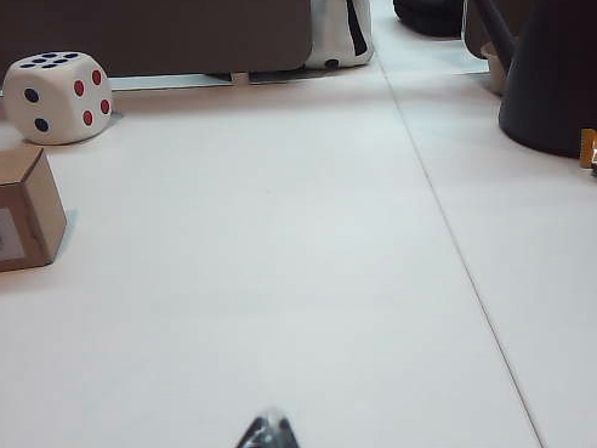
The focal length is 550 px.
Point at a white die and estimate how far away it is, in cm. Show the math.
Location: (57, 100)
Edge pixels: (58, 52), (58, 143)
Size in the image = 143 - 52 = 91 px
Physical size ≈ 9.9 cm
Distance = focal length · physical size / size in the image = 550 · 9.9 / 91 = 59.8 cm
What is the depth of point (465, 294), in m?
0.352
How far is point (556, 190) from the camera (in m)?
0.466
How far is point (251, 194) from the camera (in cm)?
47.9
